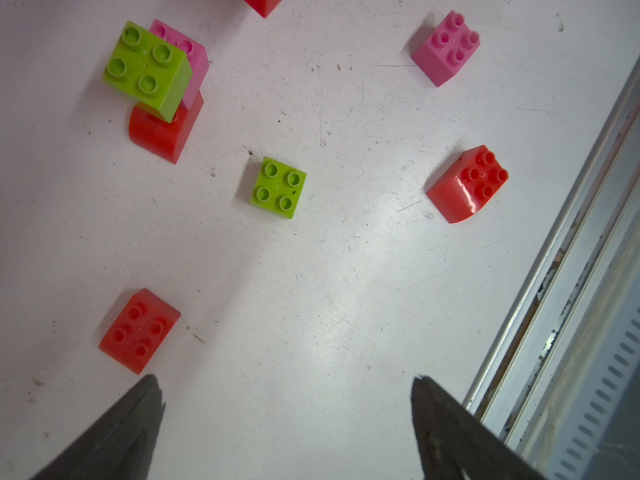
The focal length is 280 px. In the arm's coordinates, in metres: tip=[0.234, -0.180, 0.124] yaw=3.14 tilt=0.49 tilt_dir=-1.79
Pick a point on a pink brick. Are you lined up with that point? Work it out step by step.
Pink brick: pixel (452, 43)
Spot straight below the gripper: (264, 309)
Error right in the image ≈ 0.135 m
Error up in the image ≈ 0.180 m
Image right, in the arm's axes = (cos(yaw), sin(yaw)) = (cos(3.14), sin(3.14)) = (-1.000, 0.002)
Image up, in the arm's axes = (-sin(yaw), cos(yaw)) = (-0.002, -1.000)
Move = error right * image right + error up * image up = 0.135 * (-1.000, 0.002) + 0.180 * (-0.002, -1.000) = (-0.135, -0.180) m
New position = tip + move = (0.234, -0.180) + (-0.135, -0.180) = (0.099, -0.360) m
Distance to move = sqrt((-0.135)^2 + (-0.180)^2) = 0.225 m
Lined up (within 0.02 m)? 0.225 >= 0.02, so no
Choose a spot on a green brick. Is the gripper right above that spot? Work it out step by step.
Green brick: pixel (150, 70)
Spot straight below the gripper: (264, 309)
Error right in the image ≈ -0.061 m
Error up in the image ≈ 0.130 m
Image right, in the arm's axes = (cos(yaw), sin(yaw)) = (cos(3.14), sin(3.14)) = (-1.000, 0.002)
Image up, in the arm's axes = (-sin(yaw), cos(yaw)) = (-0.002, -1.000)
Move = error right * image right + error up * image up = -0.061 * (-1.000, 0.002) + 0.130 * (-0.002, -1.000) = (0.061, -0.130) m
New position = tip + move = (0.234, -0.180) + (0.061, -0.130) = (0.295, -0.310) m
Distance to move = sqrt(0.061^2 + (-0.130)^2) = 0.144 m
Lined up (within 0.02 m)? 0.144 >= 0.02, so no
